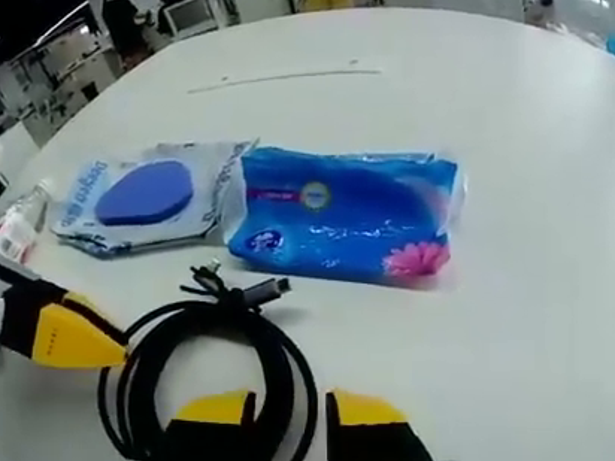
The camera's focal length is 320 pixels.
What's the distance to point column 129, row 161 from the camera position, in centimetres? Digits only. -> 29.9
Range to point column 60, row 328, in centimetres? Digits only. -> 10.8
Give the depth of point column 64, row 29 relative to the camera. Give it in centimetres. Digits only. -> 318.2
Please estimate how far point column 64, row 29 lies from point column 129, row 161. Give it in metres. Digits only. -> 5.752
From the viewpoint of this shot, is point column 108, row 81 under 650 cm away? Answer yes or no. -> Yes.
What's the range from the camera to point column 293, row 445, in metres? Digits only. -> 0.119
